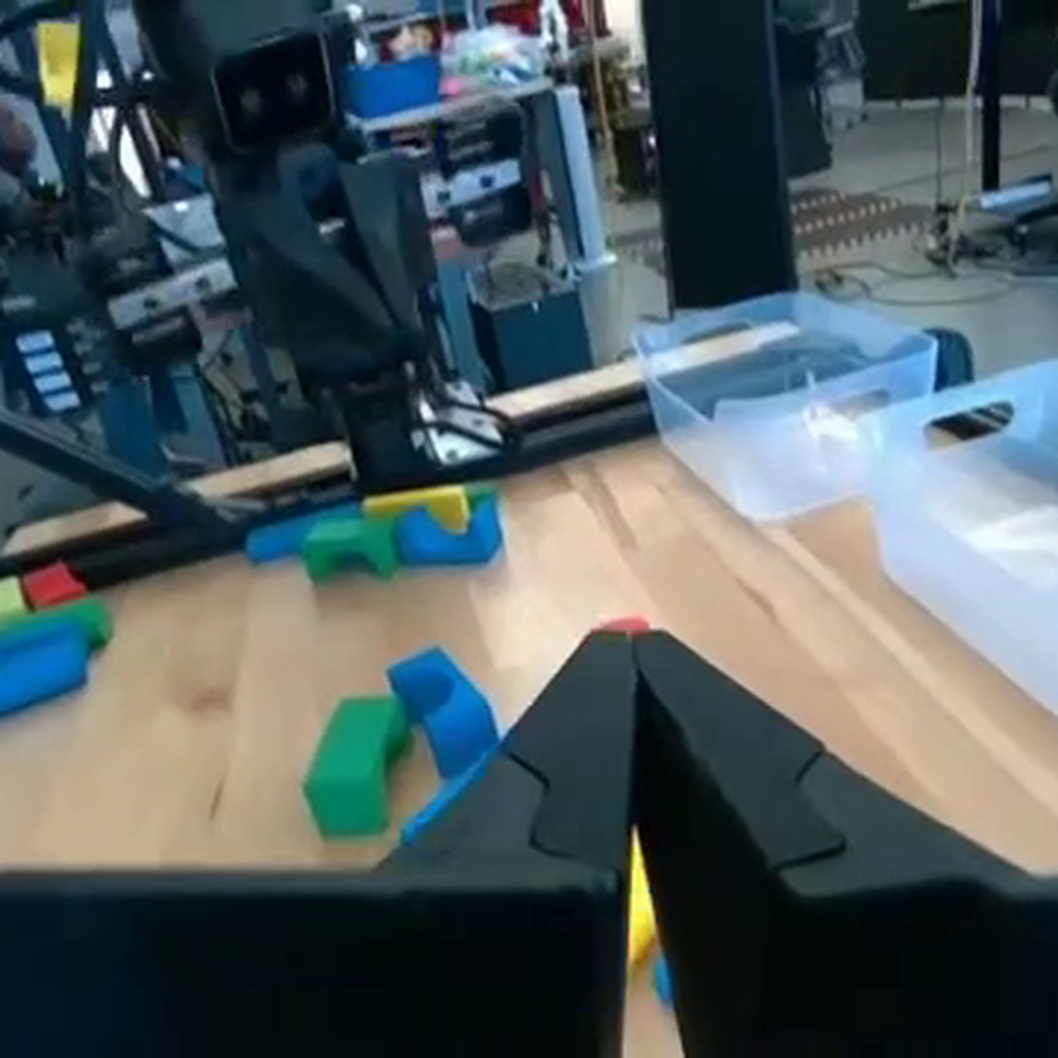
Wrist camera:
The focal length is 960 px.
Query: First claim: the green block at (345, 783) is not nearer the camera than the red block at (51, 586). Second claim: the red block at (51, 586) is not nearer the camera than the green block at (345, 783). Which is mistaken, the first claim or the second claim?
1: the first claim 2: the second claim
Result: 1
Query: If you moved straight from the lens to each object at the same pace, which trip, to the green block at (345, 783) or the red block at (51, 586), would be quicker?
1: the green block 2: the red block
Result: 1
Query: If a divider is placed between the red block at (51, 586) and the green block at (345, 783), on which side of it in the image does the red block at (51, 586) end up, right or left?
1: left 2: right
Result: 1
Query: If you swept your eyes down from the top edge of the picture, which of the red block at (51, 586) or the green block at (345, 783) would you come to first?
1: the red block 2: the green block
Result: 1
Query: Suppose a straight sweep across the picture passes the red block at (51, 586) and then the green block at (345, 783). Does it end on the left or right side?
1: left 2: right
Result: 2
